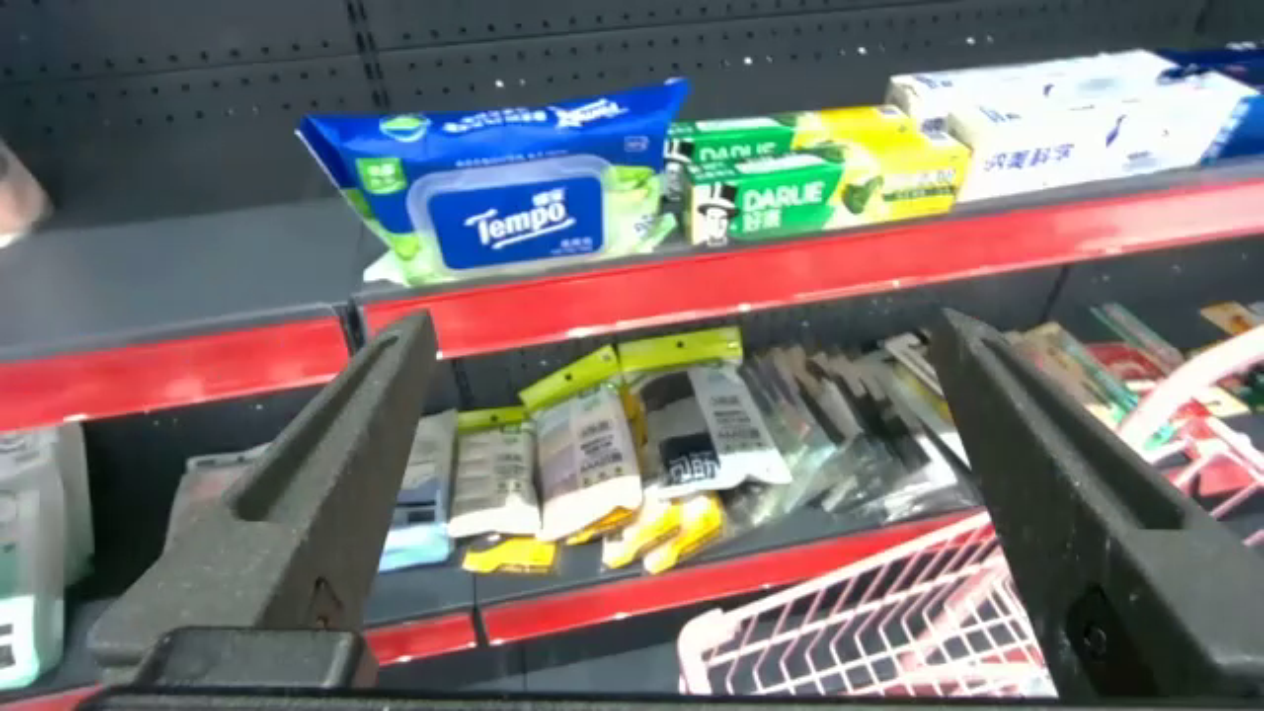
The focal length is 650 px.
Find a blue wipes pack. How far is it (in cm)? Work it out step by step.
Pixel: (498, 190)
Opposite edges: (493, 112), (509, 271)
Size in the image = sqrt((509 - 493)**2 + (271 - 112)**2) = 160 px
Actual size ~ 9.8 cm
Distance from the camera = focal length * actual size / size in the image = 650 * 9.8 / 160 = 39.8 cm
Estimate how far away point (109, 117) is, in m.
0.554
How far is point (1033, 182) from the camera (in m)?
0.537
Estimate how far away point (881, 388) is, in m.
1.094
